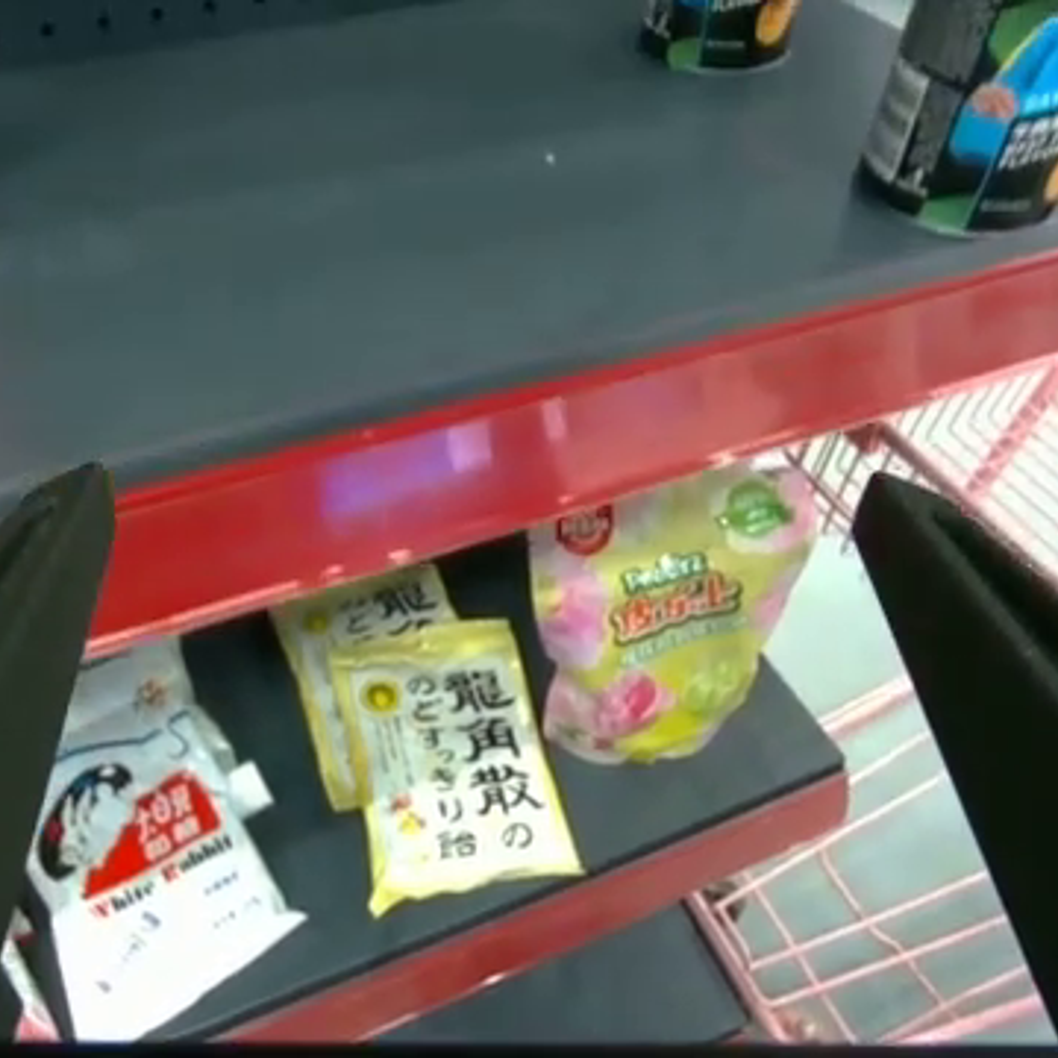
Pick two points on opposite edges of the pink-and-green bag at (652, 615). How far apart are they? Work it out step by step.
Actual size ≈ 15.6 cm
Edge pixels: (536, 626), (785, 604)
Size in the image = √((785 - 536)² + (626 - 604)²) = 250 px
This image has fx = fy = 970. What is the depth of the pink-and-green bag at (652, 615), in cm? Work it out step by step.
Distance from the camera = focal length × actual size / size in the image = 970 × 15.6 / 250 = 60.5 cm
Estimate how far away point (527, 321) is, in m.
0.284
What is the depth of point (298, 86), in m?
0.416
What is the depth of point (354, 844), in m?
0.606
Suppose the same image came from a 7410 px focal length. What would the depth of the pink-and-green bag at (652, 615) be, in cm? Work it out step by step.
Distance from the camera = focal length × actual size / size in the image = 7410 × 15.6 / 250 = 462.4 cm
